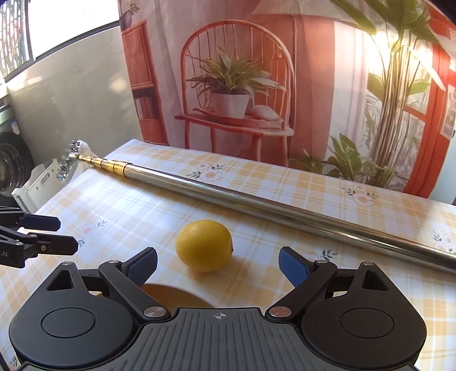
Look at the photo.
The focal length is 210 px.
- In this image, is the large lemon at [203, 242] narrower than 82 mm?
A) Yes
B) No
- A)
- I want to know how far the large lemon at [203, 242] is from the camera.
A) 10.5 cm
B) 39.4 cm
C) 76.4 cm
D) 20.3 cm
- D)
